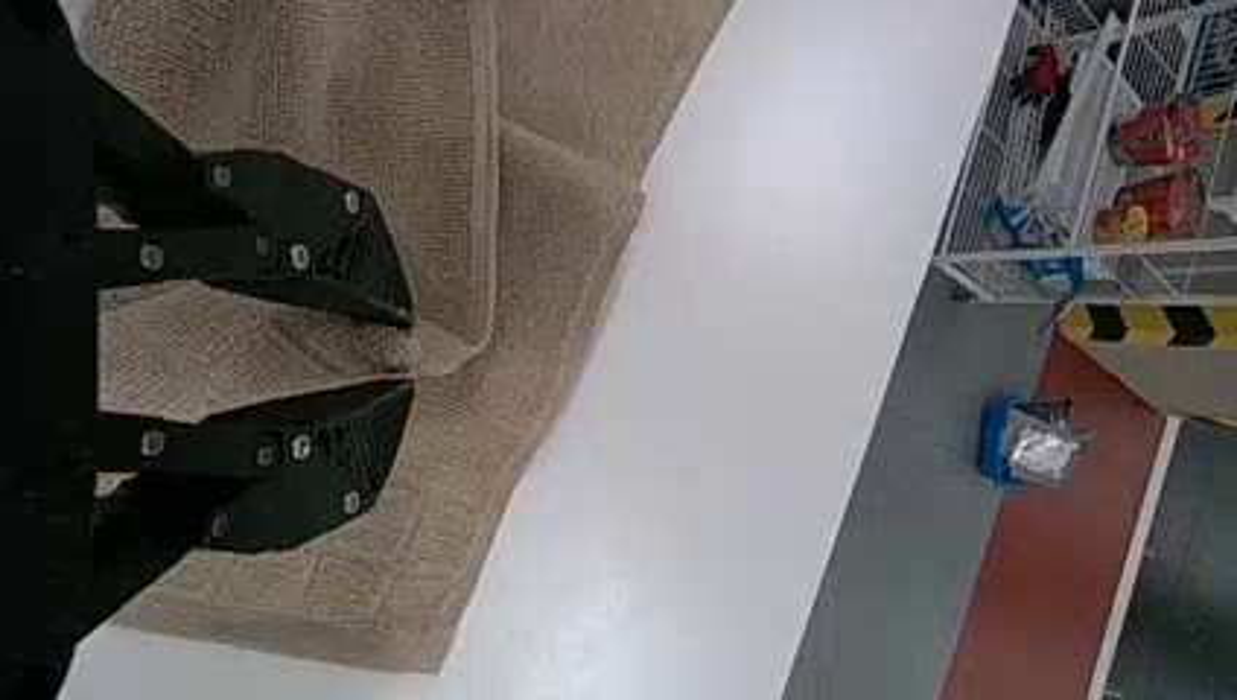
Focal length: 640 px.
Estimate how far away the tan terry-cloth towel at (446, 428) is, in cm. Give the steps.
True size ≈ 21.5 cm
Endpoints: (272, 650), (635, 190)
Apparent size = √((635 - 272)² + (650 - 190)²) = 586 px
Distance from the camera = focal length × true size / apparent size = 640 × 21.5 / 586 = 23.5 cm
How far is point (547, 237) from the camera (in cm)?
24.1
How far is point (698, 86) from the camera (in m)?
0.296
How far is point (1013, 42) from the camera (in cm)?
158.0
